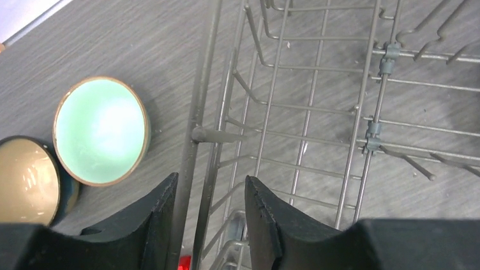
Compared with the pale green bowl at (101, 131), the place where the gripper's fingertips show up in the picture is lower.
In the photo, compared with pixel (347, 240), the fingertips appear higher.
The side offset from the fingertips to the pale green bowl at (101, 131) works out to 5.3 in left.
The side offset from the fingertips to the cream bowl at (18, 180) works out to 9.8 in left.
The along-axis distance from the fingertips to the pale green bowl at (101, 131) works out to 5.6 in.
